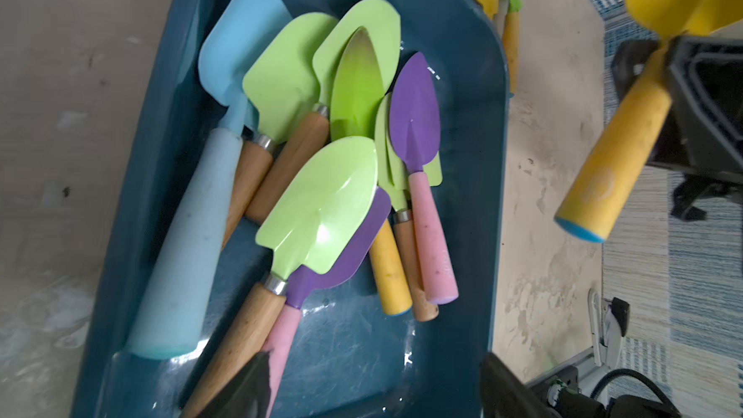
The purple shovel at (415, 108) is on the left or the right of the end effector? right
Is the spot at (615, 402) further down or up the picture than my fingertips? down
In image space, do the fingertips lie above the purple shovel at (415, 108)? no
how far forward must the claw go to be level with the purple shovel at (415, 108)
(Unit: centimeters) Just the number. 20.0
